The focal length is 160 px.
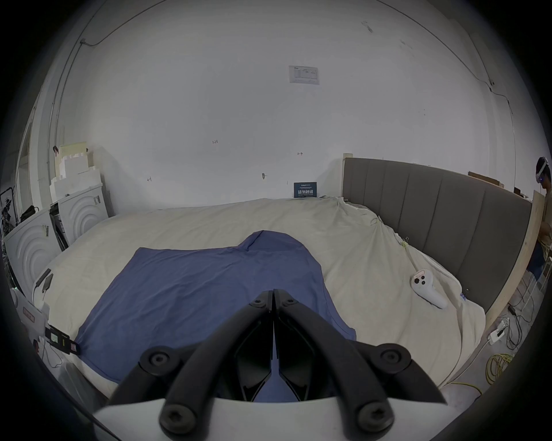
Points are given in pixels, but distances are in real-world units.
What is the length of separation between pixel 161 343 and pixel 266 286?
285 mm

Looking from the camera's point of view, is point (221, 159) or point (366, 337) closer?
point (366, 337)

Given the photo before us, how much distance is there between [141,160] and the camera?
101.0 cm

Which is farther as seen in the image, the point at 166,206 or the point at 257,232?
the point at 166,206

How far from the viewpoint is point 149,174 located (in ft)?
3.486

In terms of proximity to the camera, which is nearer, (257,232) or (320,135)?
(257,232)

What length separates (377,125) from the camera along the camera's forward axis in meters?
1.030

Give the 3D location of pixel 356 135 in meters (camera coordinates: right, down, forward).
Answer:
(0.625, -0.663, 1.065)

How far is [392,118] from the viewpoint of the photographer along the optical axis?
3.279 feet

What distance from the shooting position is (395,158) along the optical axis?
44.80 inches

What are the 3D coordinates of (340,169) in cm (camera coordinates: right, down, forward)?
(49.6, -40.0, 116.2)

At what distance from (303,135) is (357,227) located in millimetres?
784

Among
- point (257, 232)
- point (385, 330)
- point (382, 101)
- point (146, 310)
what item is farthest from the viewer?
point (382, 101)

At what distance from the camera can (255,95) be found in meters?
0.927

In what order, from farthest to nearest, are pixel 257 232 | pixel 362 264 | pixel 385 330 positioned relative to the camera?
pixel 257 232, pixel 362 264, pixel 385 330

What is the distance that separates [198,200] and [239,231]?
700 mm

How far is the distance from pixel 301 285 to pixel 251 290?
123mm

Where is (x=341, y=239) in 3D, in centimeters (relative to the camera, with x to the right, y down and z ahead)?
(23.7, 6.9, 56.2)

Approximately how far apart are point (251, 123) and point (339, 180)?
2.573 feet

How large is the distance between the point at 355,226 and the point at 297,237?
0.260 m

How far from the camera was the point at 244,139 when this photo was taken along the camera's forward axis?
1045 mm

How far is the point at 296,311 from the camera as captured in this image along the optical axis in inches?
2.95

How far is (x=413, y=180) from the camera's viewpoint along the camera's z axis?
0.440 metres
